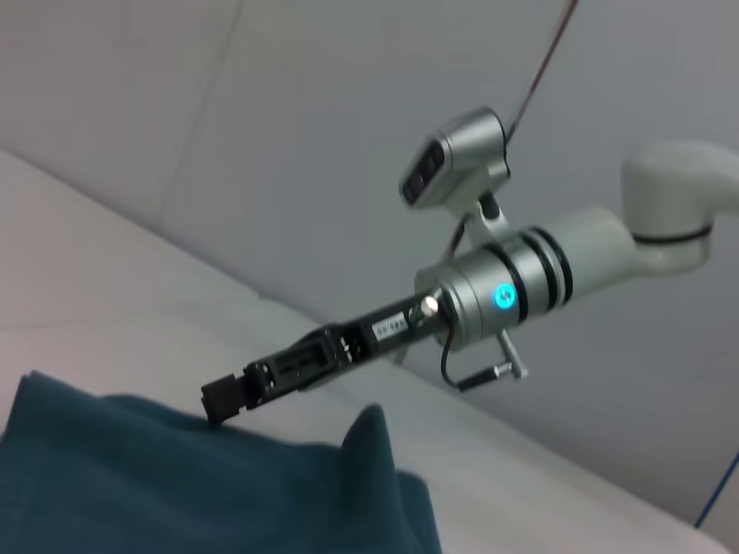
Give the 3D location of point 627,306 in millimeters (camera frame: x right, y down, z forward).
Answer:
(291, 27, 777)

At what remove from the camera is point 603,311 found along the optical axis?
78.5cm

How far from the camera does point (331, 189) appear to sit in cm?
87.7

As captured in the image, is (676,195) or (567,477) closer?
(676,195)

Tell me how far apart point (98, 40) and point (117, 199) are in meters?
0.217

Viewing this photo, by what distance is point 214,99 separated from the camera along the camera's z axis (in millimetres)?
923

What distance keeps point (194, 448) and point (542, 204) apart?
523 millimetres

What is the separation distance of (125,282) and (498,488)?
16.36 inches

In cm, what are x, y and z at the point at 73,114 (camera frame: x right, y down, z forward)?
(-40.5, -23.5, 99.7)

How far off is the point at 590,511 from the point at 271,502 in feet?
1.238

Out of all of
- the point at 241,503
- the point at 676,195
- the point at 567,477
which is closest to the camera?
the point at 241,503

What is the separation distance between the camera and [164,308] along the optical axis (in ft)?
2.281

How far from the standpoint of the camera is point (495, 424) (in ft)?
2.651

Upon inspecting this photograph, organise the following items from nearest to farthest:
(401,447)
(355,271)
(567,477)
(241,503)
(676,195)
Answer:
(241,503)
(676,195)
(401,447)
(567,477)
(355,271)

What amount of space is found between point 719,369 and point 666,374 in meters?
0.052

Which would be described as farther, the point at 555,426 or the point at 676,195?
the point at 555,426

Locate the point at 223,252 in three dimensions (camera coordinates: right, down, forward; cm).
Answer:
(-18.4, -4.0, 93.6)

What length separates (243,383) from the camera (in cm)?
47.7

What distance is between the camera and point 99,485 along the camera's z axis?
0.368 meters

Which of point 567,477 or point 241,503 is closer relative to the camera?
point 241,503

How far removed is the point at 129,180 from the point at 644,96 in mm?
661

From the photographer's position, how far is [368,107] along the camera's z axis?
2.802 ft

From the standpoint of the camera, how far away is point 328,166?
34.53 inches
